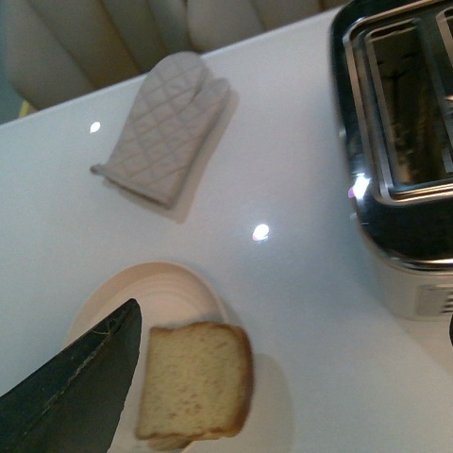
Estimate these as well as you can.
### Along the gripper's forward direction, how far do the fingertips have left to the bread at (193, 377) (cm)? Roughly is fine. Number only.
17

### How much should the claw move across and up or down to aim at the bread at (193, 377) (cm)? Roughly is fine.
left 8 / down 24

